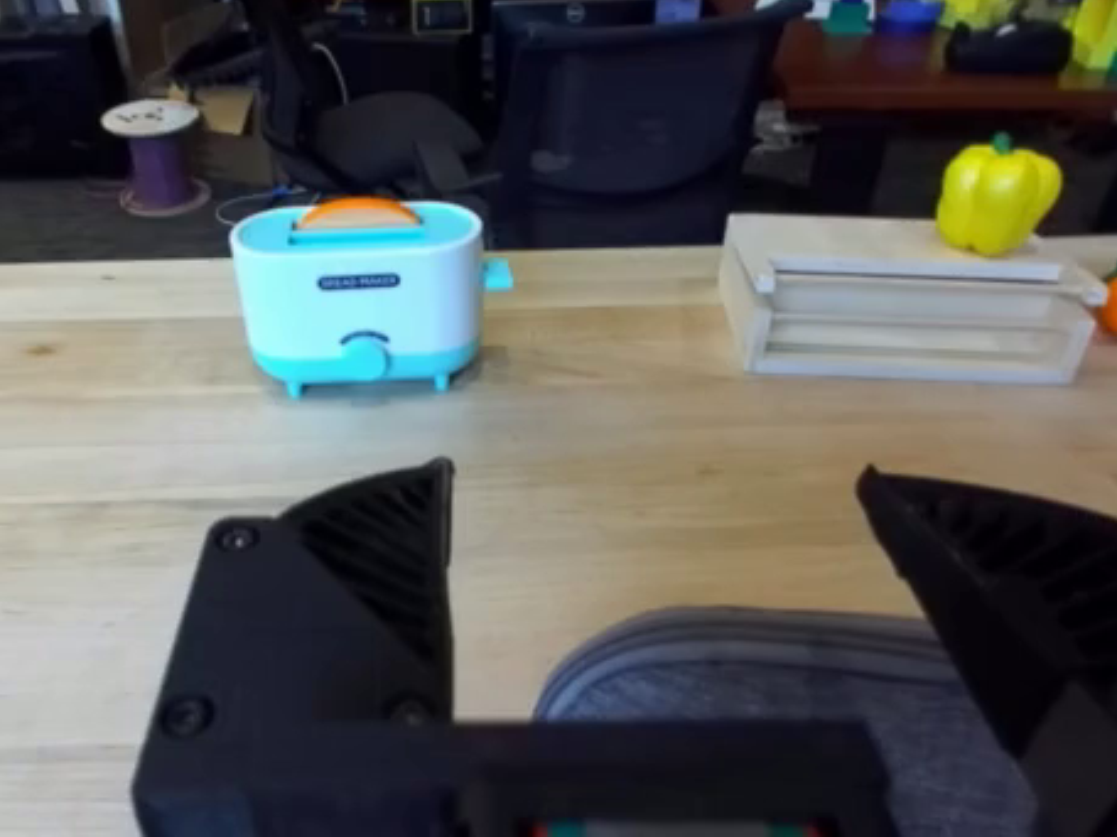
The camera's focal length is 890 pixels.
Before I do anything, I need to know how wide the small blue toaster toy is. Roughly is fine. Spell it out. ten centimetres
